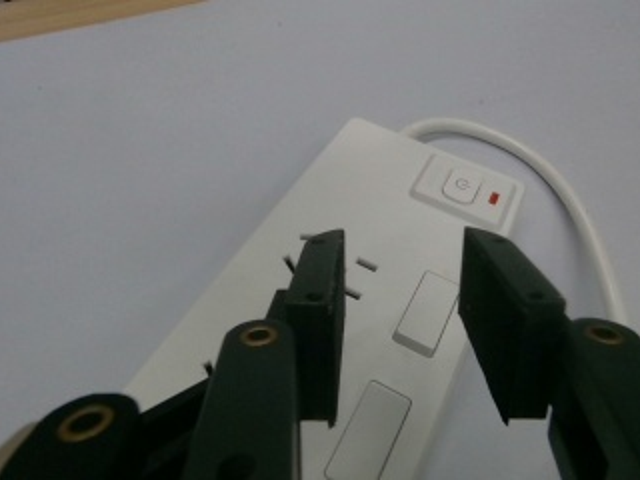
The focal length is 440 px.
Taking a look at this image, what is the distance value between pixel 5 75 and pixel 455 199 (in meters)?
0.261

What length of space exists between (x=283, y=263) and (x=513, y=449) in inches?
3.96

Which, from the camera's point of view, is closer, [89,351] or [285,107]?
[89,351]

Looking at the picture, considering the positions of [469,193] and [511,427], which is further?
[469,193]

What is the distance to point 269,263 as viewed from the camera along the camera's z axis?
15.6cm

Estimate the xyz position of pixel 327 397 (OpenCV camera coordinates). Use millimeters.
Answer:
(1, 29, 79)

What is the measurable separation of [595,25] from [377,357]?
309 mm

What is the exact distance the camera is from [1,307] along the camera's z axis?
17.6 cm

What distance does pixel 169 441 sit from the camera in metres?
0.067

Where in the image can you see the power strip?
(355,301)

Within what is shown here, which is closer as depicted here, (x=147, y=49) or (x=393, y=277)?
(x=393, y=277)

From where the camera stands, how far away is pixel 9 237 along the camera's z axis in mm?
196

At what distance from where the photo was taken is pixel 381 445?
0.392ft

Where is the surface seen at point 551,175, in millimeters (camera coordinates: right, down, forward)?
(113, -32, 203)

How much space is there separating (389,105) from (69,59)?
0.193 m

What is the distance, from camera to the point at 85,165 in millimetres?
219

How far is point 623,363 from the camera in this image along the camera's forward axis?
0.059 meters

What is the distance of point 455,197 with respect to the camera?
169 mm
